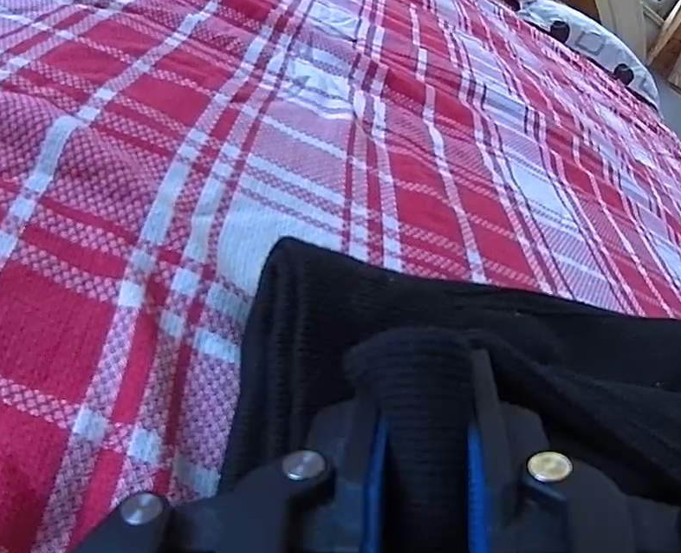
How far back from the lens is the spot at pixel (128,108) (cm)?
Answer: It's 18.0 cm away.
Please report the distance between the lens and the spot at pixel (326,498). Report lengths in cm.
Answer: Around 7.8 cm.
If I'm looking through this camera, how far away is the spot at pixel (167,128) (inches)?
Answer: It's 7.2 in away.
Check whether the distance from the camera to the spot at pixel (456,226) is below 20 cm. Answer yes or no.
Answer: no
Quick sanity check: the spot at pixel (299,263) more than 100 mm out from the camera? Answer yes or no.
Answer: yes
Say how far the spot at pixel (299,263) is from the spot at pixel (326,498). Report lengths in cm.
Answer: Looks like 8.4 cm.
